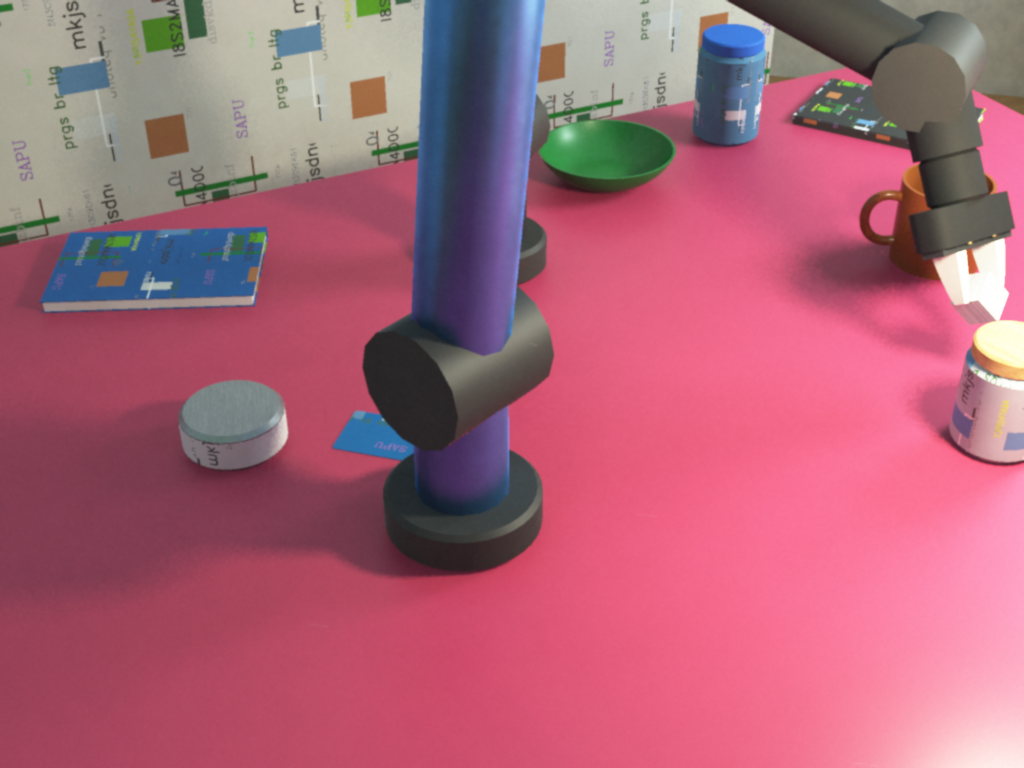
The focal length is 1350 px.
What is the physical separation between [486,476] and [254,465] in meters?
0.218

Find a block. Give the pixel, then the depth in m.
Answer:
(982,299), 1.106 m

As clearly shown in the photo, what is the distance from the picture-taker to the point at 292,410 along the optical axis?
3.761 ft

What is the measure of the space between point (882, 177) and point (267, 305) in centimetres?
69.5

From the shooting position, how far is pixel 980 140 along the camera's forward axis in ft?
3.614

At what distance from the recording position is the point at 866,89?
167.3cm

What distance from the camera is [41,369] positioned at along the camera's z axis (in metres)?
1.199

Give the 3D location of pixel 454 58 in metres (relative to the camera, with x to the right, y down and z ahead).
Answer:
(-0.033, -0.184, 0.766)

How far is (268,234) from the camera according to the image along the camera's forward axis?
1.400 meters

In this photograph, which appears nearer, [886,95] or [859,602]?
[859,602]

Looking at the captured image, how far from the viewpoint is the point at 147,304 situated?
4.194 feet

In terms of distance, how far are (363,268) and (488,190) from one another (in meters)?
0.539

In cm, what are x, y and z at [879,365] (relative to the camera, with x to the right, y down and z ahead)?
(32.5, -1.6, 119.8)

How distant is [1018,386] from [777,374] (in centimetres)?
21.7

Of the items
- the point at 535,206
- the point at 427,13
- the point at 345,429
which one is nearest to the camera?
the point at 427,13

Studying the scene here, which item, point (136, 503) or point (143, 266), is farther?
point (143, 266)

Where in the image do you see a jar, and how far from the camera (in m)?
(729, 85), 1.518 m

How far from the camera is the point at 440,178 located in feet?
2.687

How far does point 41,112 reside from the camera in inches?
64.32
